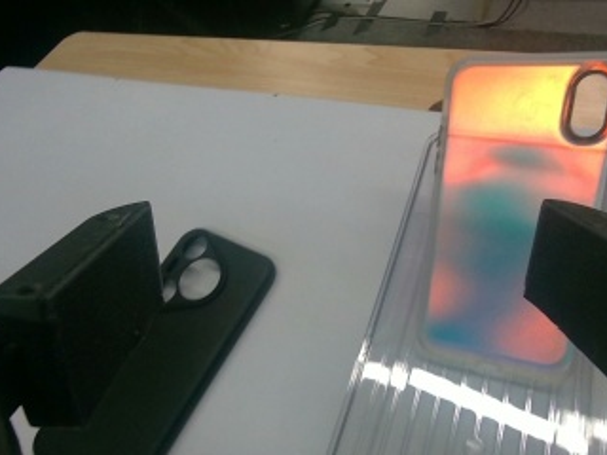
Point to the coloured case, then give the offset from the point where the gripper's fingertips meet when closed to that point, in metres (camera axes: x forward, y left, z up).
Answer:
(503, 217), offset (0.082, -0.084, 0.011)

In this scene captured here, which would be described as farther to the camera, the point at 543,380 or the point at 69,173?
the point at 69,173

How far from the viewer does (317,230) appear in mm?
279

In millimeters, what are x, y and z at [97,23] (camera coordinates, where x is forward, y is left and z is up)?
(1322, 656, 651)

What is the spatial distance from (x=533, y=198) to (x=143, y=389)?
9.15 inches

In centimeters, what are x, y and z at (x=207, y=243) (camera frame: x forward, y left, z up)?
(28.0, 6.4, -1.1)

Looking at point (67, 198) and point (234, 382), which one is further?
point (67, 198)

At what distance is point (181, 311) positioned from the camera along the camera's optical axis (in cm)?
26.0

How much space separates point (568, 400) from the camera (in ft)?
0.613

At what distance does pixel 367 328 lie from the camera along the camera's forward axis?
23.3 centimetres

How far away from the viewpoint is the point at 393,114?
12.60 inches

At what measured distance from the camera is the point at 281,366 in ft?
0.770

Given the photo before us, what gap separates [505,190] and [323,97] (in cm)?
23.1

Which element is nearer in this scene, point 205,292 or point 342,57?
point 205,292

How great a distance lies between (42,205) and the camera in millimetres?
367

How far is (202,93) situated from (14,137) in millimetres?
212

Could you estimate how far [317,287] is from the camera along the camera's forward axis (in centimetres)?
25.6

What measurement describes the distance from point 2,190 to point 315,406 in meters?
0.362
